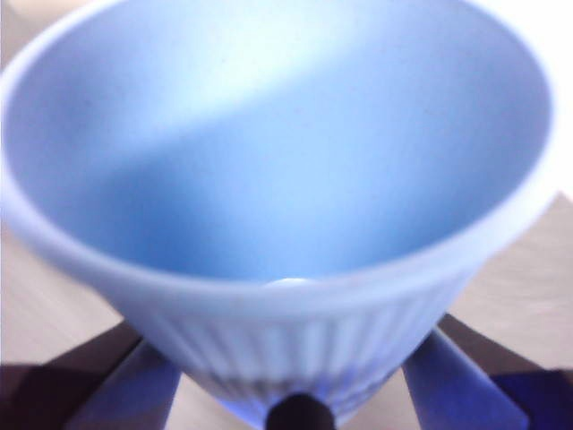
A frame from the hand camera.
### Find the depth of the blue ribbed cup @ [269, 178]. Measure in cm.
Roughly 13.3 centimeters

### At what distance from the camera does the spot at pixel [55, 39] appear (cm)?
Roughly 7.9 centimeters

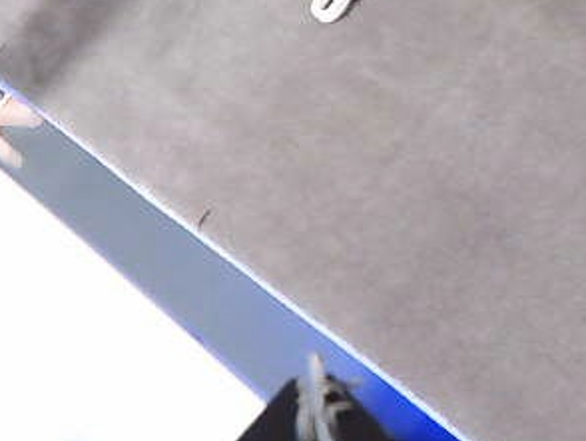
### Find the depth of the spot at pixel [10, 376]. Measure in cm.
Roughly 52.1 centimeters

### At what distance from the camera does the table @ [499, 152] appear (cm)?
Roughly 39.5 centimeters

